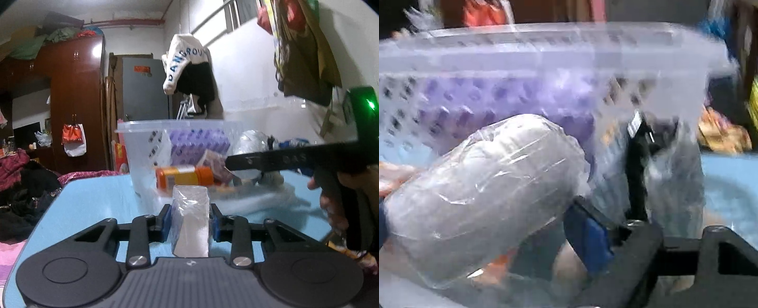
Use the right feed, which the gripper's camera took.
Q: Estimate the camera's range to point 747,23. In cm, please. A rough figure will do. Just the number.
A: 147
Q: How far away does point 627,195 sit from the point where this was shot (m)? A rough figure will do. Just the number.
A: 0.15
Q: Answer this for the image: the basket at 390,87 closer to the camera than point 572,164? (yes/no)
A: no
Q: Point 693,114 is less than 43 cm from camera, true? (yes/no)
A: yes
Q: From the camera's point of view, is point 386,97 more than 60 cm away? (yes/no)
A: no
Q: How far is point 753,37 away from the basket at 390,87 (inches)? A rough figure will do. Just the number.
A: 62
